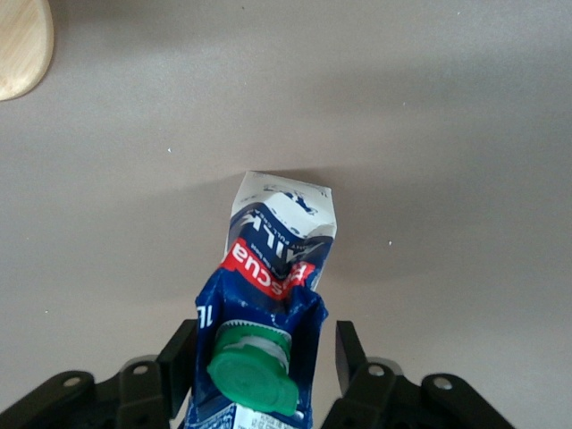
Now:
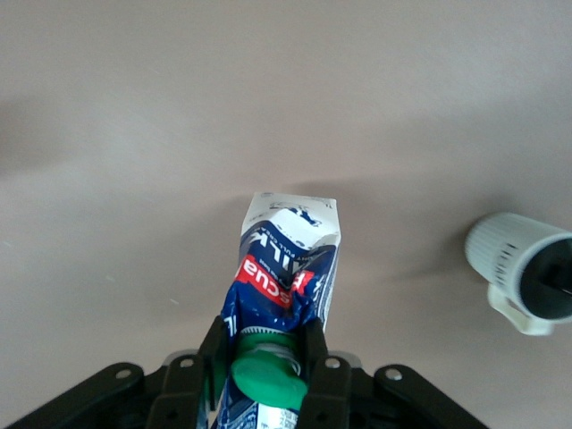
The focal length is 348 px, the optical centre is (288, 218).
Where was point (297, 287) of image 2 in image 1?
moved
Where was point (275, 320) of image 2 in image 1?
moved
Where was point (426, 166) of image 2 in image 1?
out of view
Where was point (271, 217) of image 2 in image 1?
moved
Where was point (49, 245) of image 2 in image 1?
[233, 158]
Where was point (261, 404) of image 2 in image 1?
moved
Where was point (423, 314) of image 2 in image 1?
out of view
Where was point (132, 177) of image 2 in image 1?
[380, 65]
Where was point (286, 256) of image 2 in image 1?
moved
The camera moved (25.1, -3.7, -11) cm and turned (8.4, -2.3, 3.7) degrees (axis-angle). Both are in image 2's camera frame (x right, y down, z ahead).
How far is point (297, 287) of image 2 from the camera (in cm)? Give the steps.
Match in image 1: it moved, so can't triangulate
Estimated depth: about 15.4 cm
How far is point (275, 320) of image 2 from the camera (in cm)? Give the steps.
Match in image 1: it moved, so can't triangulate
Estimated depth: about 14.4 cm
